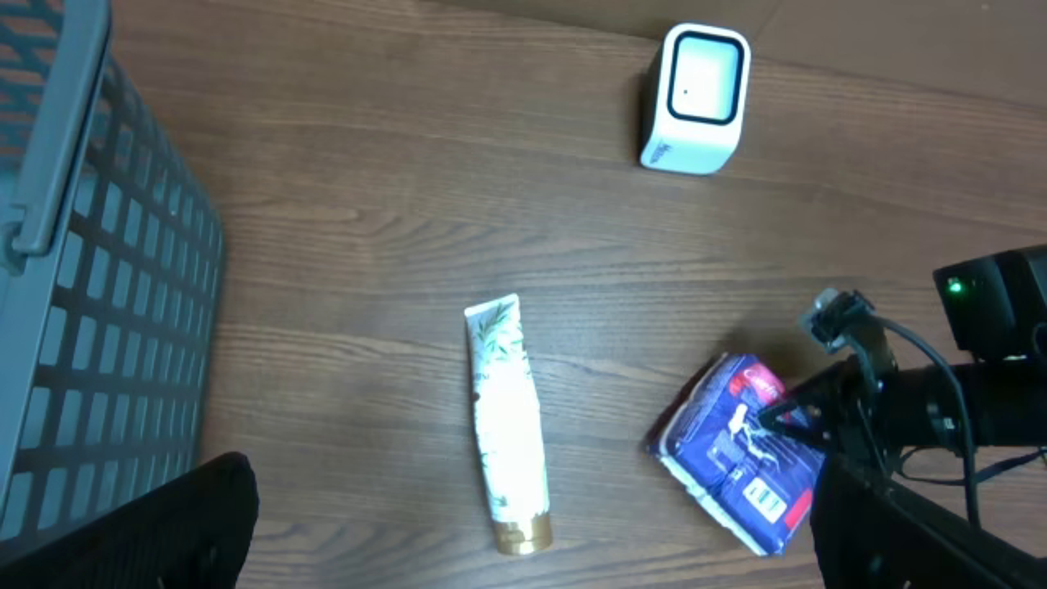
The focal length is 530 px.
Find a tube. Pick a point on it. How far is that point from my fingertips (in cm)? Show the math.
Where the fingertips would meet: at (521, 483), depth ≈ 9.5 cm
Tube: at (507, 416), depth ≈ 44.0 cm
Ahead = object depth - fingertip depth = 44.0 - 9.5 = 34.5 cm
Right of the fingertips ≈ -1.5 cm
Down from the fingertips ≈ 6.6 cm
Straight-line distance = √(ahead² + right² + down²) = √(34.5² + (-1.5)² + 6.6²) = 35.2 cm
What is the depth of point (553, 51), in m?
0.58
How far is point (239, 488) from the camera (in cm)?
9.1
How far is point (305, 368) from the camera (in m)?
0.47
